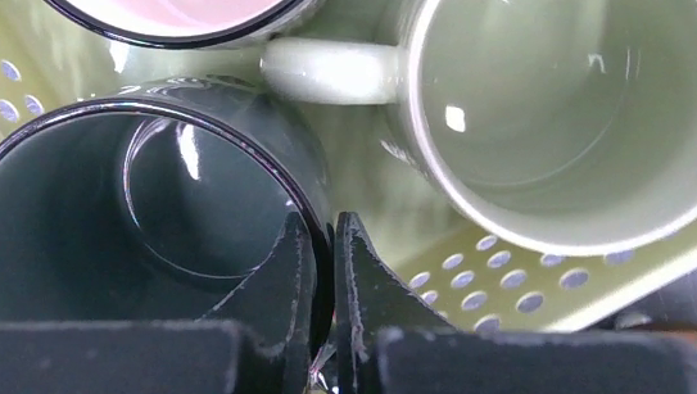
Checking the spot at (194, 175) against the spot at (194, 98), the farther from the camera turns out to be the spot at (194, 175).
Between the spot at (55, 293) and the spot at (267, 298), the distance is 9.3 centimeters.
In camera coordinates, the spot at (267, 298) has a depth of 8.8 centimeters.
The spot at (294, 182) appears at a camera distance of 12.1 centimeters.
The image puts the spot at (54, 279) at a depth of 15.1 centimeters.
